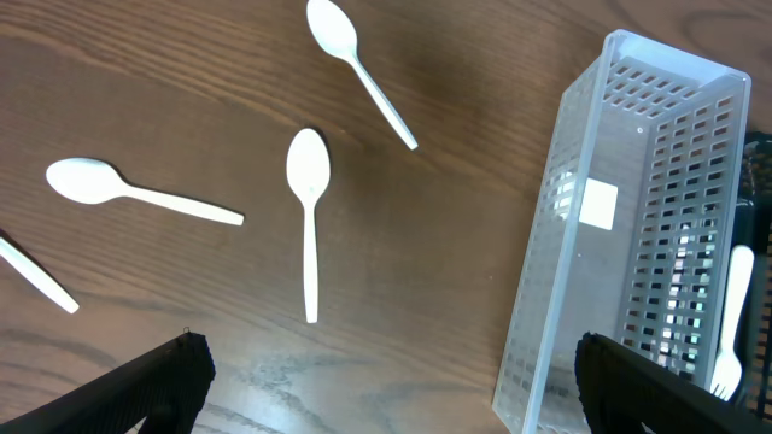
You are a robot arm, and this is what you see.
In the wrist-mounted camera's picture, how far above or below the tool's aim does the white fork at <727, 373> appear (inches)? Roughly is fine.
9 inches down
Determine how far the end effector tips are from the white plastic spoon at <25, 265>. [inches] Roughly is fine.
Around 14 inches
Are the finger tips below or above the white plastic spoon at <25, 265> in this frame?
Below
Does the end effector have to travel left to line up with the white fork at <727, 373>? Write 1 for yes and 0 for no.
0
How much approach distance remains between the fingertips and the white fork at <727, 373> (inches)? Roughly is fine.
Around 8 inches
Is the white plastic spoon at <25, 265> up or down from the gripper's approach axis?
Down
